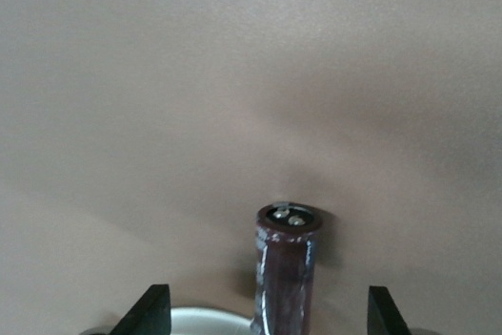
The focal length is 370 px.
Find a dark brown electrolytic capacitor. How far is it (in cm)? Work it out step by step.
Location: (287, 275)
Endpoints: (257, 274), (313, 276)
Apparent span = √((313 - 257)² + (276 - 274)²) = 56 px
Actual span ≈ 2.5 cm
Distance = focal length × actual span / apparent span = 370 × 2.5 / 56 = 16.5 cm
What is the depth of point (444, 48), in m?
0.143
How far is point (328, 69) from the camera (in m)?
0.154
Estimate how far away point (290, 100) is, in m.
0.161
